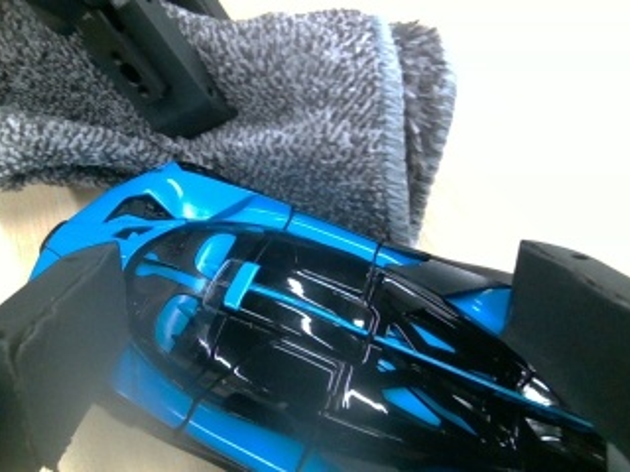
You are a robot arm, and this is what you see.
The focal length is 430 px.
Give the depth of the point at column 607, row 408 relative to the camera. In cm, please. 6.5 cm
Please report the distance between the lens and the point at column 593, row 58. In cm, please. 19.4 cm
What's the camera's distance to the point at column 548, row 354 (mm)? 75 mm
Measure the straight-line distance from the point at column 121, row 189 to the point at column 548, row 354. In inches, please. 3.8 in
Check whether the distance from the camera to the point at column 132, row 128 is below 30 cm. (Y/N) Y
